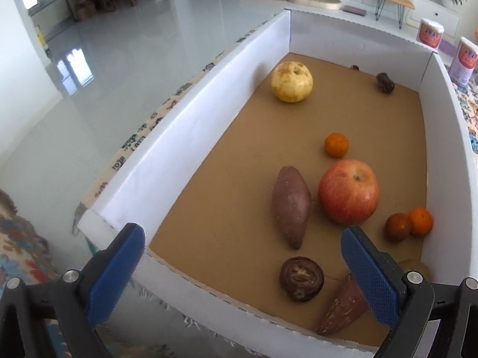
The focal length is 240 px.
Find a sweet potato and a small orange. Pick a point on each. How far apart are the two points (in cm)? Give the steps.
Sweet potato: at (290, 194), depth ≈ 22.4 cm
Small orange: at (337, 144), depth ≈ 27.3 cm
Offset in the image plane ≈ 8.7 cm
Depth offset = 27.3 - 22.4 = 4.9 cm
Straight-line distance = sqrt(offset in the image plane^2 + depth offset^2) = sqrt(8.7^2 + 4.9^2) = 10.0 cm
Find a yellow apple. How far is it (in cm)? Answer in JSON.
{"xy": [290, 80], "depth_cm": 32.6}
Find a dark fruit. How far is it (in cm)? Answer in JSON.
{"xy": [301, 277], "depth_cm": 18.5}
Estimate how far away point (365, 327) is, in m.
0.162
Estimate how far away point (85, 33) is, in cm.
251.7
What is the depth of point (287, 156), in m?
0.293
